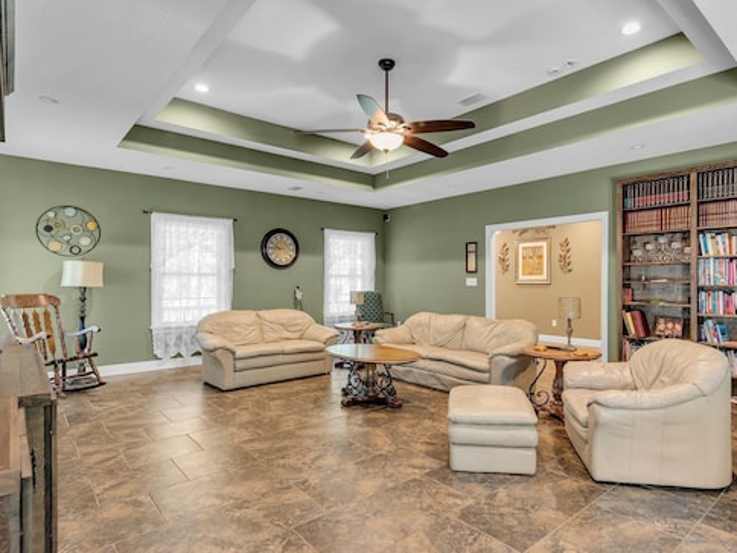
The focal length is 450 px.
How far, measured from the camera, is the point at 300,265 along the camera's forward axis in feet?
25.0

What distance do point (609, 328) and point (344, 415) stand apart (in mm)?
3307

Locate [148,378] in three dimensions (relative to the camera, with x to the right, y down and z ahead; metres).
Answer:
(-2.70, 1.27, 5.87)

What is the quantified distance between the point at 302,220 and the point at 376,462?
516 cm

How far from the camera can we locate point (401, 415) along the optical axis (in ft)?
13.6

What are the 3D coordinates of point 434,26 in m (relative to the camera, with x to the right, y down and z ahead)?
(0.50, -1.86, 3.33)

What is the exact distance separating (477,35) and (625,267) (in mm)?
3257

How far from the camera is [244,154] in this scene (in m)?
5.80

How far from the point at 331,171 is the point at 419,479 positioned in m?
4.75

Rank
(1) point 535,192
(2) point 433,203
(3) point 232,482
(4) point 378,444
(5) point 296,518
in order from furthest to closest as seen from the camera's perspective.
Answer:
(2) point 433,203
(1) point 535,192
(4) point 378,444
(3) point 232,482
(5) point 296,518

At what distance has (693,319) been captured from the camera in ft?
14.5

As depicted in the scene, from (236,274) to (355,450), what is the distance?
14.2ft

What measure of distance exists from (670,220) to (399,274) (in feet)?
15.3

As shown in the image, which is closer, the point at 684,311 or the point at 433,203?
the point at 684,311

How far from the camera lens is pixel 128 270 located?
6.23 meters

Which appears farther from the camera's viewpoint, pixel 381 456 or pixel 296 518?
pixel 381 456

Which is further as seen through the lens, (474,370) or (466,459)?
(474,370)

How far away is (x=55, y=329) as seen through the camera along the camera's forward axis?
5663 millimetres

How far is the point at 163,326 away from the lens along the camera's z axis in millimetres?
6395

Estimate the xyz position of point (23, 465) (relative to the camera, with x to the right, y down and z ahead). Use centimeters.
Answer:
(-87, 48, 123)

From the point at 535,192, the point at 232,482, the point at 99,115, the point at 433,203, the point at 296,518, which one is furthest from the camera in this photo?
the point at 433,203

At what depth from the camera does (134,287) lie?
627cm

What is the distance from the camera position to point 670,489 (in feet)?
8.42
